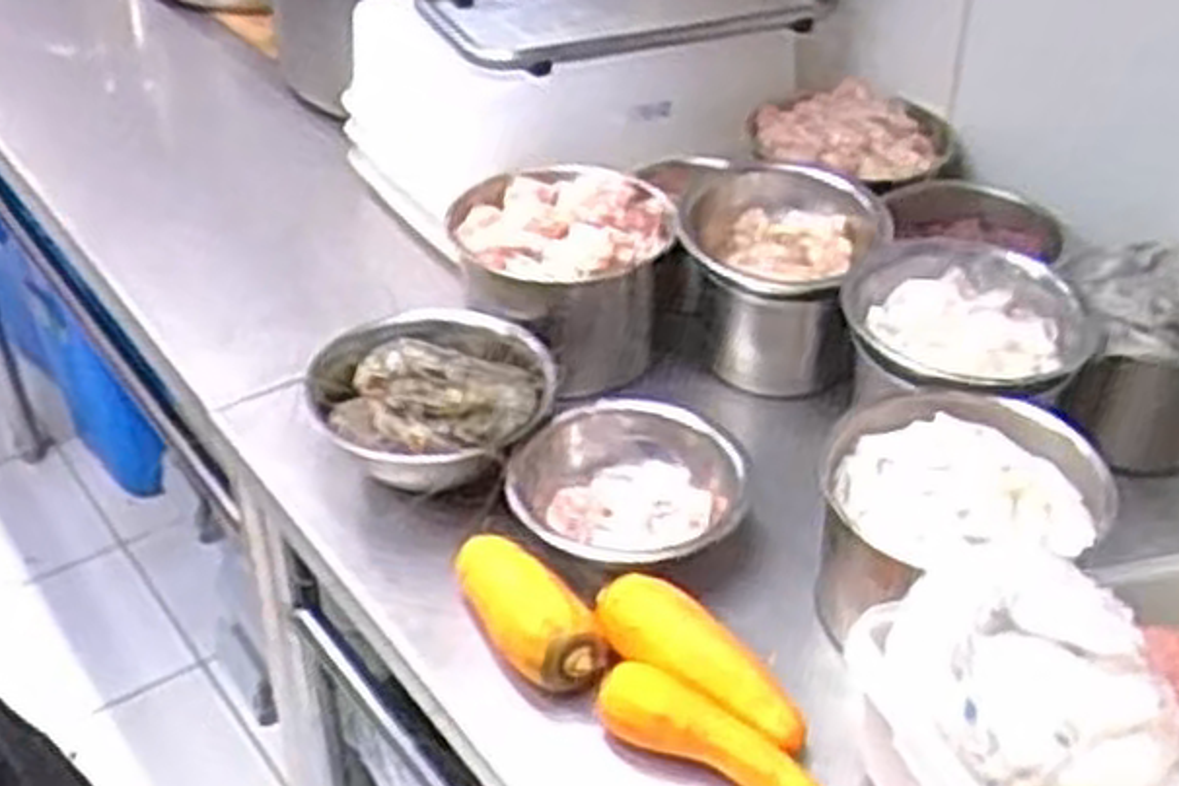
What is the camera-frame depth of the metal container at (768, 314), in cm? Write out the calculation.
Edge pixels: (783, 163), (783, 397)
Physical size across the view ≈ 18.7 cm
Size in pixels = 397 − 163 = 234 px
Focal length ≈ 1400 px
Distance from the camera = focal length × physical size ÷ size in pixels = 1400 × 18.7 ÷ 234 = 111.9 cm
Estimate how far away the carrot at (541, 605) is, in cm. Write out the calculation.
Edge pixels: (460, 546), (595, 682)
Physical size across the view ≈ 12.1 cm
Size in pixels = √((595 − 460)² + (682 − 546)²) = 192 px
Distance from the camera = focal length × physical size ÷ size in pixels = 1400 × 12.1 ÷ 192 = 88.2 cm
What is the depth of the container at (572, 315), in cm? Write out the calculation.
Edge pixels: (560, 165), (562, 400)
Physical size across the view ≈ 19.1 cm
Size in pixels = √((562 − 560)² + (400 − 165)²) = 235 px
Distance from the camera = focal length × physical size ÷ size in pixels = 1400 × 19.1 ÷ 235 = 113.8 cm
